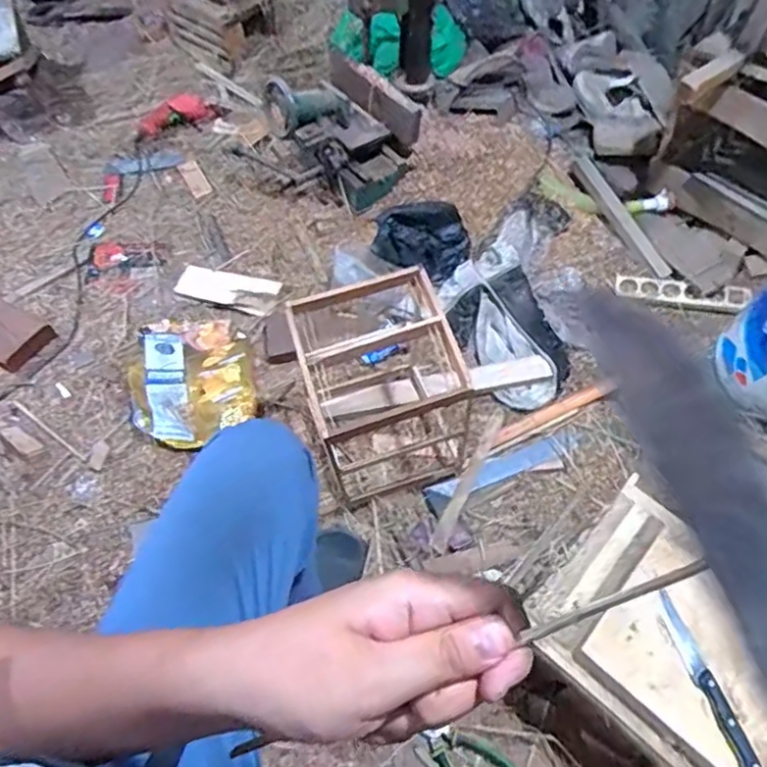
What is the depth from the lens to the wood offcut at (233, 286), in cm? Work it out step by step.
Opposite edges: (179, 277), (277, 295)
Actual size parallel to the image plane ≈ 21.1 cm
Size in pixels = √((277 - 179)² + (295 - 277)²) = 100 px
Focal length ≈ 630 px
Distance = focal length × actual size / size in pixels = 630 × 21.1 / 100 = 132.9 cm
